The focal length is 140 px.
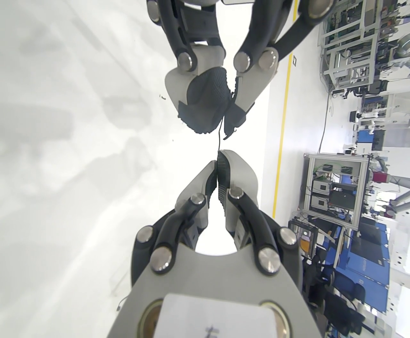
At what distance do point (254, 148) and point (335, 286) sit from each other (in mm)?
4211

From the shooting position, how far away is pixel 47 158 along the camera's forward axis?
0.567 ft

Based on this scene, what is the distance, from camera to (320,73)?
118.54 inches

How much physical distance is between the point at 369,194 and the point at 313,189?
36.37 inches

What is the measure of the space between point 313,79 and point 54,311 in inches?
150.16

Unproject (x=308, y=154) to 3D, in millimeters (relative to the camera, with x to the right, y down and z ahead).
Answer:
(1960, -84, 3052)

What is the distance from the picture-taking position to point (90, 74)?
0.626 feet

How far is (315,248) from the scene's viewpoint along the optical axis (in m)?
2.593

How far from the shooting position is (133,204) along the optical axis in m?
0.244

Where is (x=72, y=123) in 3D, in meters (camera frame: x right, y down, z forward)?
(-0.188, -0.044, 0.184)

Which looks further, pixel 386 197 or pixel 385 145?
pixel 385 145

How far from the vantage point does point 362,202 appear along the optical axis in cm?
247.6

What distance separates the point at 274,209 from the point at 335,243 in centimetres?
143.3

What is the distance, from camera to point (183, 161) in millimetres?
301

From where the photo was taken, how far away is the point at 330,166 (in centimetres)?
274.2

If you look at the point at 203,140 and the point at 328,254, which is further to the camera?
the point at 328,254

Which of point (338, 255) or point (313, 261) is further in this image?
point (313, 261)
